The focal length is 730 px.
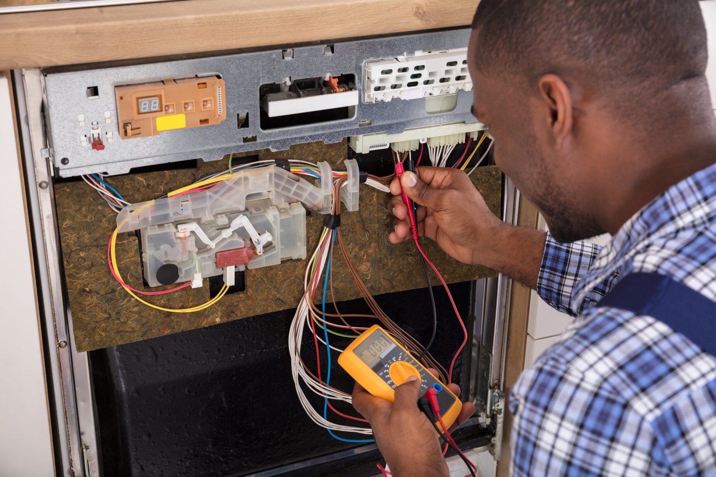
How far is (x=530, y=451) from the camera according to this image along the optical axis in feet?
2.41

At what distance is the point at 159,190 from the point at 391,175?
39cm

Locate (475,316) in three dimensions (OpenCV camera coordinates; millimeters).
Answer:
(240, 159, 1487)

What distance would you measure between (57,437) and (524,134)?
2.90ft

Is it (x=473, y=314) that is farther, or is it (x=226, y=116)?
(x=473, y=314)

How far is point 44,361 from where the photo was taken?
1.11 meters

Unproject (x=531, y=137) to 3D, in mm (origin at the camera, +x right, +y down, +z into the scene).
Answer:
(204, -119, 857)

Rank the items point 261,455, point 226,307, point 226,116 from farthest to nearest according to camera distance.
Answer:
point 261,455, point 226,307, point 226,116

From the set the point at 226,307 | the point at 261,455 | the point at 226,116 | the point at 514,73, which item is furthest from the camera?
the point at 261,455

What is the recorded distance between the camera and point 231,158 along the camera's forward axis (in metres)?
1.11

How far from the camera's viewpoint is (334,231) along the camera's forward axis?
1228mm

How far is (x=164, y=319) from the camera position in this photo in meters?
1.18

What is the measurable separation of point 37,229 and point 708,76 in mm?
1132

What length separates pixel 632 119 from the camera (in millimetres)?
771

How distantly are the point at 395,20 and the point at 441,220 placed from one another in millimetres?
371

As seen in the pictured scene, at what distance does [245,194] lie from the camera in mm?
1133

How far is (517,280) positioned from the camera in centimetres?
130

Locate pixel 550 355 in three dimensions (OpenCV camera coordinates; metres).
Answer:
(0.19, 0.12, 0.73)

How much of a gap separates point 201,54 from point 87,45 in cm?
16

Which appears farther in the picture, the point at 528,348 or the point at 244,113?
the point at 528,348

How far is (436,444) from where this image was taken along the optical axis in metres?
1.08

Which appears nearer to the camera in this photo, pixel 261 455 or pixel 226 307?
pixel 226 307

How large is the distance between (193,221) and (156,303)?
0.49 ft
